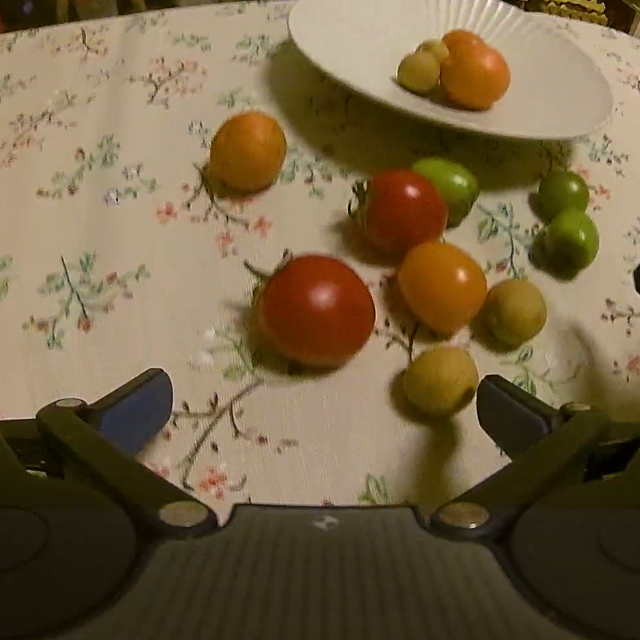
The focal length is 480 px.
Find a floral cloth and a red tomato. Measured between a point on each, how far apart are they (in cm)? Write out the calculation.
Floral cloth: pixel (36, 243), depth: about 19.3 cm
Red tomato: pixel (401, 211), depth: about 18.7 cm
Difference across the image: about 16.6 cm
Depth difference = 19.3 - 18.7 = 0.6 cm
Straight-line distance = sqrt(difference across the image^2 + depth difference^2) = sqrt(16.6^2 + 0.6^2) = 16.6 cm
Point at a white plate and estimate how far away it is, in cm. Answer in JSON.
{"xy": [355, 29], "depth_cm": 29.2}
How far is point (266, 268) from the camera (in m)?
0.198
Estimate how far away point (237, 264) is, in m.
0.198
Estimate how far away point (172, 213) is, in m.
0.211
